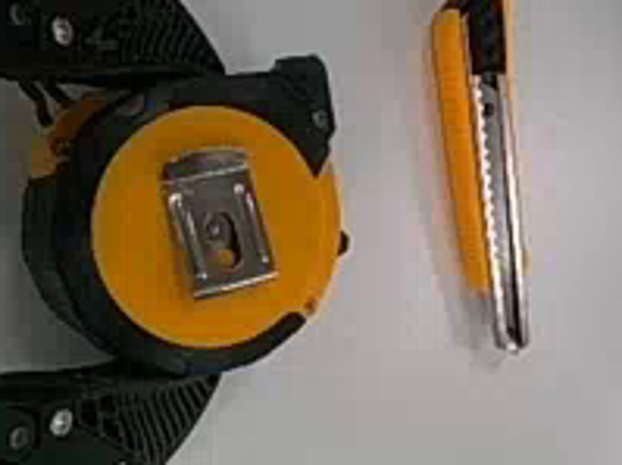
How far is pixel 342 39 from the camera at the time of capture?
0.740 feet

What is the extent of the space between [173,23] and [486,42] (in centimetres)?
13.0

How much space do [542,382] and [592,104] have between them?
0.13 meters

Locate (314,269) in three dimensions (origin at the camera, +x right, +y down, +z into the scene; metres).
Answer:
(0.001, 0.009, 0.166)

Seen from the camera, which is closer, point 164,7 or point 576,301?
point 164,7

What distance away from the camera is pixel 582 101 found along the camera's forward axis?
29.8 centimetres

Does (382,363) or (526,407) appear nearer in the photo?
(382,363)

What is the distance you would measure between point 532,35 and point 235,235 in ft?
0.61

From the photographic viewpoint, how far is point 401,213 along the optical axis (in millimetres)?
240

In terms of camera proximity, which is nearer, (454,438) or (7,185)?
(7,185)

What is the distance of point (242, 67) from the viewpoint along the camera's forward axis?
0.21 m

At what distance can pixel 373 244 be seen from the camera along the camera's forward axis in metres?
0.23

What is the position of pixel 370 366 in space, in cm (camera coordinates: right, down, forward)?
(2.1, 4.6, 23.4)

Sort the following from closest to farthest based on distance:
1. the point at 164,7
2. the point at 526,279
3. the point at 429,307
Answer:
the point at 164,7 → the point at 429,307 → the point at 526,279

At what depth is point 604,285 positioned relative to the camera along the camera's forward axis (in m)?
0.31

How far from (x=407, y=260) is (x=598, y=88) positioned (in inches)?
5.64

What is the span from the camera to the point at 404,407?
24.2cm

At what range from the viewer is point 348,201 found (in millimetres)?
228

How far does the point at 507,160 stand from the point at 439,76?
4.1 cm

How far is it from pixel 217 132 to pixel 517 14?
0.17 metres

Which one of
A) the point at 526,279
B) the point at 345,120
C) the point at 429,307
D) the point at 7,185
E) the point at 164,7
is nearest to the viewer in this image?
the point at 164,7

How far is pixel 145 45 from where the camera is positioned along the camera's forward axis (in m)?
0.15

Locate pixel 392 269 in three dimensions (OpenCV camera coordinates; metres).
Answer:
(0.029, 0.013, 0.238)
